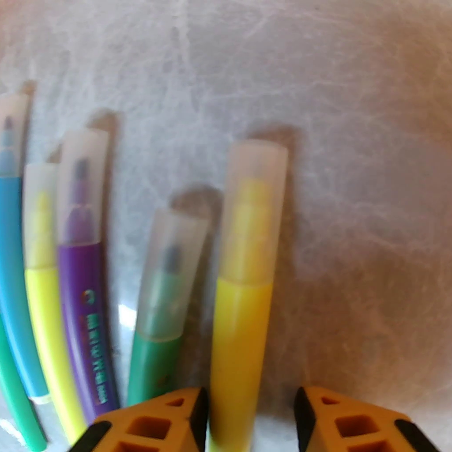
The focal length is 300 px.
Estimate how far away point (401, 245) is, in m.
0.082
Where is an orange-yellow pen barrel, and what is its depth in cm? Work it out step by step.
Location: (240, 335)
Edge pixels: (215, 294), (271, 300)
Size in pixels = √((271 − 215)² + (300 − 294)²) = 56 px
Actual size ≈ 1.5 cm
Depth = focal length × actual size ÷ size in pixels = 300 × 1.5 ÷ 56 = 8.0 cm
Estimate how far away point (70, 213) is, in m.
0.082
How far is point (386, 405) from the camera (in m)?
0.089
